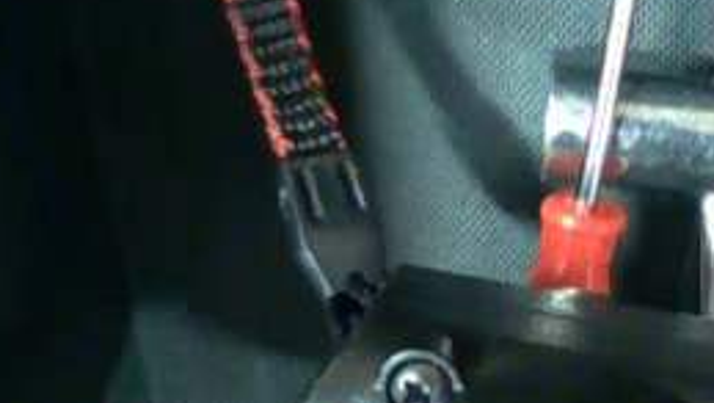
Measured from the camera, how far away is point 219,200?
134mm

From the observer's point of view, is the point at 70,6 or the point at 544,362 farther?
the point at 70,6

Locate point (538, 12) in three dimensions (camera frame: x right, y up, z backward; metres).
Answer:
(0.024, 0.025, -0.119)

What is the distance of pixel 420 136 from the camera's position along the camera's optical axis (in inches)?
4.96

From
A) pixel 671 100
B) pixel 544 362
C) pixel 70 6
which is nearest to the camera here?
pixel 544 362

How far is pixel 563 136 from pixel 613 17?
0.016 meters

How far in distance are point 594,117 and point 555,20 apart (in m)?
0.016

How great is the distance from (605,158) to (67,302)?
0.071 m

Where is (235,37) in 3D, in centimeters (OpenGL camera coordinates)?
(-1.5, 2.1, -12.6)

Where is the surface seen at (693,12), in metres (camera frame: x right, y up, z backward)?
(0.044, 0.025, -0.114)

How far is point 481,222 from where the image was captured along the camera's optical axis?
0.417 feet

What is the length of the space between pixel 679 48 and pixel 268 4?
5.4cm

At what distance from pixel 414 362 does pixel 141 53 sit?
7.9 centimetres

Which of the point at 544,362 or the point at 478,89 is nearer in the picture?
the point at 544,362

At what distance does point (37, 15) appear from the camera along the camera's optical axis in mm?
124

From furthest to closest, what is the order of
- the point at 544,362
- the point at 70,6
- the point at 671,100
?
1. the point at 70,6
2. the point at 671,100
3. the point at 544,362

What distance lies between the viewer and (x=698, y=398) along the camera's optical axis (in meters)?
0.066

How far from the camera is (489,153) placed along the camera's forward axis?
125mm

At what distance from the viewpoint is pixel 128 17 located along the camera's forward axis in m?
0.129

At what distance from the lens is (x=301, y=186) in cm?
12.4

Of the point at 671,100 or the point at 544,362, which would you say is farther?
the point at 671,100

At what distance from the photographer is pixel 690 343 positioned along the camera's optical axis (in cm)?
7.1

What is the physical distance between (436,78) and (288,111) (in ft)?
0.066
